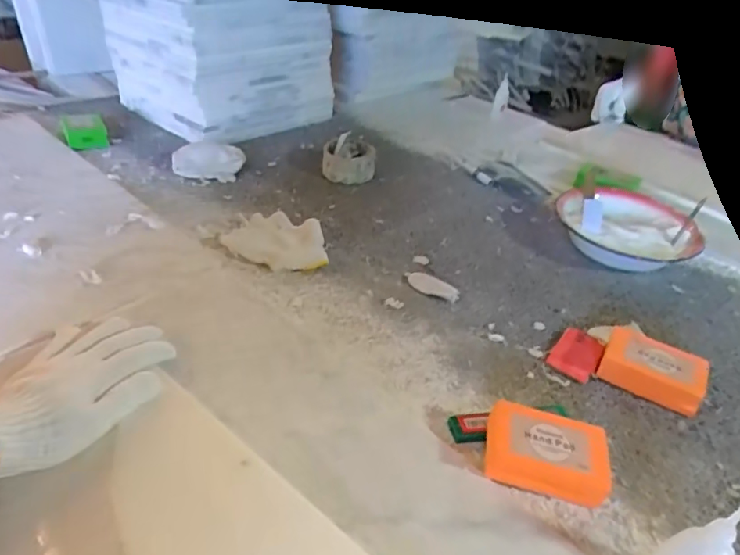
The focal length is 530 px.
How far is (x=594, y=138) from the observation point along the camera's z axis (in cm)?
108.6

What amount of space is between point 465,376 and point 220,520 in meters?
0.259

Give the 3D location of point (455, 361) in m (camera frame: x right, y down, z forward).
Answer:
(0.087, 0.085, 0.540)

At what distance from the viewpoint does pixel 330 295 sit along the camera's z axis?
0.600 metres

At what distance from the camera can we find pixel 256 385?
18.74 inches

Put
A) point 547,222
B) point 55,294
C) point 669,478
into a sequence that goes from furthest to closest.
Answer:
1. point 547,222
2. point 55,294
3. point 669,478

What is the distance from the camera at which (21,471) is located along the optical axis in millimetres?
372

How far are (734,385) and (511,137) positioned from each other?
58.8 cm

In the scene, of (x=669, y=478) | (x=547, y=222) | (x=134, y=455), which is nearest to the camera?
(x=134, y=455)

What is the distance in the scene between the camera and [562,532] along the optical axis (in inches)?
15.71

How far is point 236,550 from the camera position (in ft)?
1.177

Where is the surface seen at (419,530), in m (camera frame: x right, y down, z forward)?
(0.036, 0.183, 0.386)

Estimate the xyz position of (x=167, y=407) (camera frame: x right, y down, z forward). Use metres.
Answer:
(-0.169, 0.109, 0.446)

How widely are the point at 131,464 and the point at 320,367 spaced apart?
0.576 feet

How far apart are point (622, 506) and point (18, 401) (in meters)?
0.468

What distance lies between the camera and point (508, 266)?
0.684 meters

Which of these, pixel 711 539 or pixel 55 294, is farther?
pixel 55 294

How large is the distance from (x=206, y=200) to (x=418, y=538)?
562 millimetres

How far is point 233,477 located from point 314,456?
6.6cm

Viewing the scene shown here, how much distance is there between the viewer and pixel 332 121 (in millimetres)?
968

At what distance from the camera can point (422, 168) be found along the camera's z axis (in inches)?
35.40

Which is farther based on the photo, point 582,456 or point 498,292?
point 498,292

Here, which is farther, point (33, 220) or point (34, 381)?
point (33, 220)
